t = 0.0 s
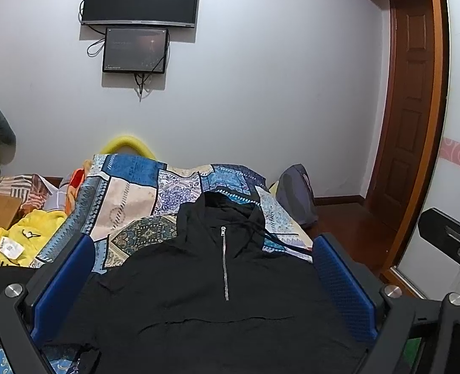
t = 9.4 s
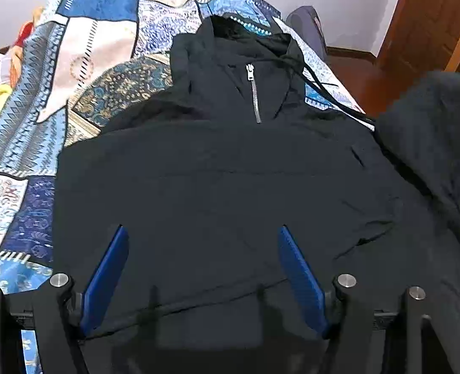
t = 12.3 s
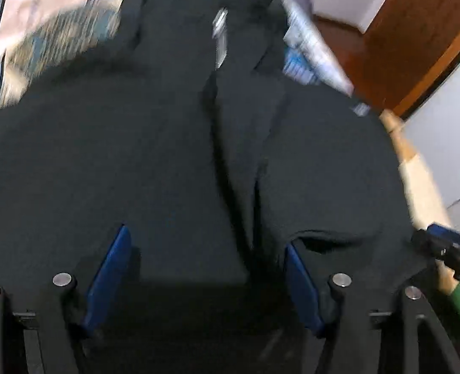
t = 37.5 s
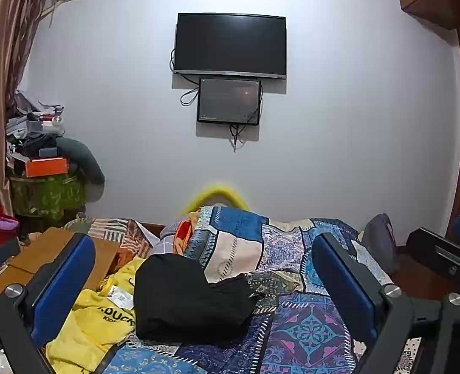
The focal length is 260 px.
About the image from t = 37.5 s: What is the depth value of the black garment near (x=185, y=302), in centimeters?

roughly 51.4cm

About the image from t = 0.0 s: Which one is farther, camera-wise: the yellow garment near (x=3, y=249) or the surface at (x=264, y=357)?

the yellow garment near (x=3, y=249)

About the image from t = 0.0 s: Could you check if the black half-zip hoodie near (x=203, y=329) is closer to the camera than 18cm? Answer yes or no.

no

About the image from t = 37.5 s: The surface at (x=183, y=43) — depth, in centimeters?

roughly 144.9cm

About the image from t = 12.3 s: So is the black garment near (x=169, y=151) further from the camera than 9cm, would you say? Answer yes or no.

yes

